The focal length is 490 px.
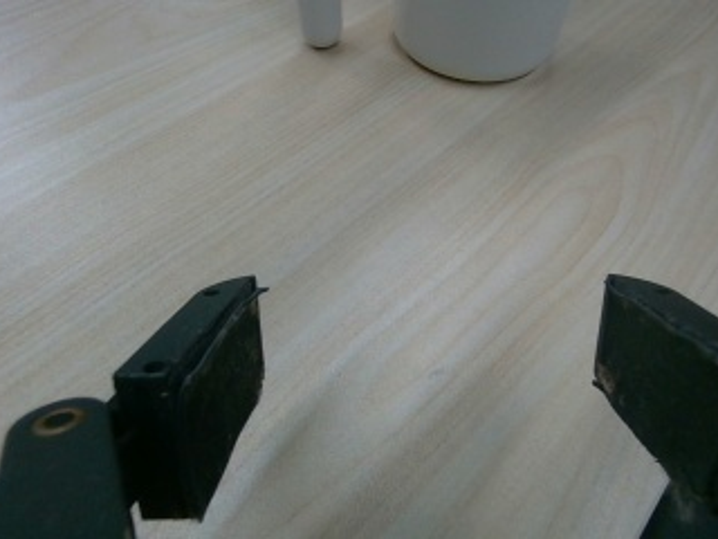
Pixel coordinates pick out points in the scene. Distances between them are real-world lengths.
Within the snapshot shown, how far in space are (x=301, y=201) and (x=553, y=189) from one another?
0.286 ft

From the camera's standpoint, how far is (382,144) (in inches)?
7.05

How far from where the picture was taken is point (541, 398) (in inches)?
4.94

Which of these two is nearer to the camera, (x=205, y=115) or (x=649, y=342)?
(x=649, y=342)

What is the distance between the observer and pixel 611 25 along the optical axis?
22.4 centimetres

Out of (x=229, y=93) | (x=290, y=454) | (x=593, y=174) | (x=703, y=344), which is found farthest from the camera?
(x=229, y=93)

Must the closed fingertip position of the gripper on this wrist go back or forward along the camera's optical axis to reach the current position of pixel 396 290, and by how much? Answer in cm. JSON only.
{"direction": "forward", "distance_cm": 3.2}

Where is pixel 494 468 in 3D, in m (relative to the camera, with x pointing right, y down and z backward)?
(0.033, 0.048, -0.116)

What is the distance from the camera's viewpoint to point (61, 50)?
8.31 inches

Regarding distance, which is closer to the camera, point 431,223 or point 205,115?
point 431,223

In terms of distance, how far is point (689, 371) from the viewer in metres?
0.070

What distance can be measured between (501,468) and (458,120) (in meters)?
0.127

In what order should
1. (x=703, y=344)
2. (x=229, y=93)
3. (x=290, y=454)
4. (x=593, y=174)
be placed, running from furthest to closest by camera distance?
(x=229, y=93) → (x=593, y=174) → (x=290, y=454) → (x=703, y=344)

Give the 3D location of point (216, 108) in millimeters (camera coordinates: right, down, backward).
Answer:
(-54, -61, -190)

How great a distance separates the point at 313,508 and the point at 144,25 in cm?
21.4

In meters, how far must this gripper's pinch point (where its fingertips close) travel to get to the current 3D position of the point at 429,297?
0.031

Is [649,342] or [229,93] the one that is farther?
[229,93]

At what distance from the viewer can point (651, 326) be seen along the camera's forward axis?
0.076m

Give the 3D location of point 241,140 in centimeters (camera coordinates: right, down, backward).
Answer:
(-4.3, -4.7, -18.1)

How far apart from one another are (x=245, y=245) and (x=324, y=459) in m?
0.070

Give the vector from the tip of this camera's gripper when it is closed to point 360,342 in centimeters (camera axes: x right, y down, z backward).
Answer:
(-1.7, 1.3, -2.3)

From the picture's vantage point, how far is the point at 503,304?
5.56 inches

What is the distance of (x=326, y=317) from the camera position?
140mm

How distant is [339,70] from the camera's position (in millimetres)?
203

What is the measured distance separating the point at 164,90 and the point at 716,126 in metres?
0.220

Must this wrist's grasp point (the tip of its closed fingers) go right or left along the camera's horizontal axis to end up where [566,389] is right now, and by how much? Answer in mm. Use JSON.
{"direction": "right", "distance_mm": 38}

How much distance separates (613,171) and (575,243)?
0.129 feet
